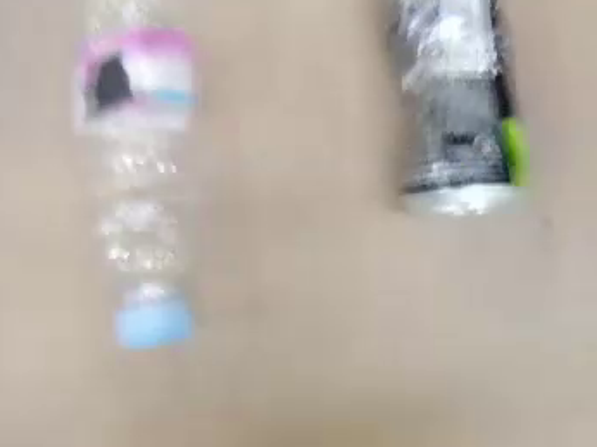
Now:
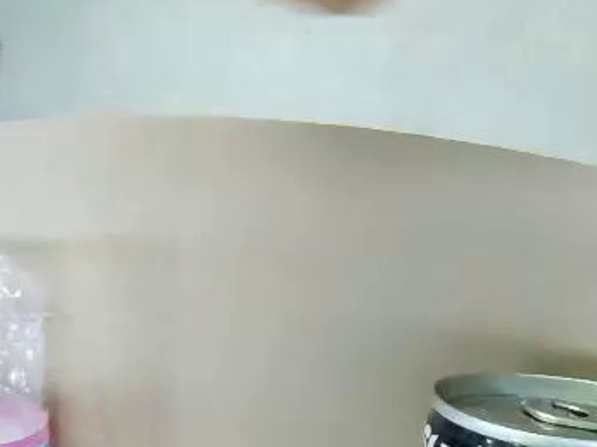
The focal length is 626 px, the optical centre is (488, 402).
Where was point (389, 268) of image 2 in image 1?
out of view
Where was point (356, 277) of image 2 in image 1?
out of view
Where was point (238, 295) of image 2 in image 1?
out of view
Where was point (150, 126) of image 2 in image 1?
out of view
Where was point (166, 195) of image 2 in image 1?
out of view
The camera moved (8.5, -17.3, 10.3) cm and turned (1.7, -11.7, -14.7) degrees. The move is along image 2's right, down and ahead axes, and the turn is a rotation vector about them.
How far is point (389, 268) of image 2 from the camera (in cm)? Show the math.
Same point in image 1: out of view, so can't triangulate
Estimated depth ≈ 14.4 cm
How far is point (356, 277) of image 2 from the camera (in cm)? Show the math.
Same point in image 1: out of view, so can't triangulate
Estimated depth ≈ 14.5 cm
